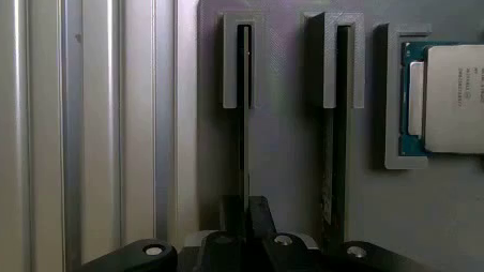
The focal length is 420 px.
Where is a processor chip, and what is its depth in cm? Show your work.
Location: (471, 99)
Edge pixels: (471, 154), (474, 45)
Size in the image = sqrt((474 - 471)^2 + (154 - 45)^2) = 109 px
True size: about 4.2 cm
Depth = focal length * true size / size in the image = 420 * 4.2 / 109 = 16.2 cm
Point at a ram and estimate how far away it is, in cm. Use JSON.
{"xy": [245, 116], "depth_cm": 15.3}
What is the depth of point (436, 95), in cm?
16.1
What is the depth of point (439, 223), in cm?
17.7
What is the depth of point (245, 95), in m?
0.150
